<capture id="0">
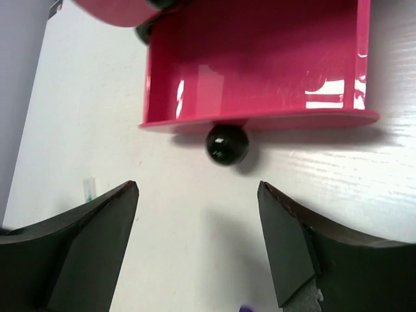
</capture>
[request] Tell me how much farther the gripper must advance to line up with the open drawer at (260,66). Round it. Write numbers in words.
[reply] Nine centimetres
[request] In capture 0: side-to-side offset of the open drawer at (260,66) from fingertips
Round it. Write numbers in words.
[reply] Right four centimetres
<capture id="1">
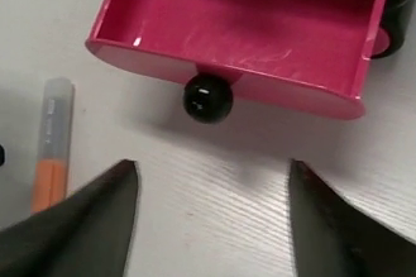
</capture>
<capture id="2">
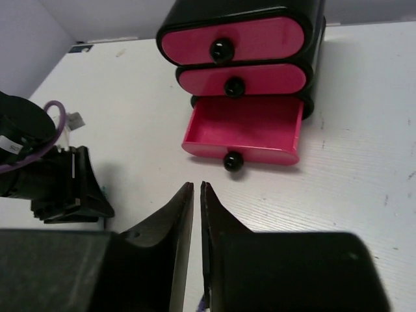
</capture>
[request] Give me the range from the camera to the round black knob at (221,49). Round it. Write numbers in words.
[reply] Twenty-nine centimetres
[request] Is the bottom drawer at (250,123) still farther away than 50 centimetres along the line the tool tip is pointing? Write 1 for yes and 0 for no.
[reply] 0
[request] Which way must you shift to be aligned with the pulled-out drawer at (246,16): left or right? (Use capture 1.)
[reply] Right
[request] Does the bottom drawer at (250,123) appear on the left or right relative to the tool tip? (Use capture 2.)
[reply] Right
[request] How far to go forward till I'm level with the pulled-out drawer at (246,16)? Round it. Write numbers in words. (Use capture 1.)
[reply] Eighteen centimetres
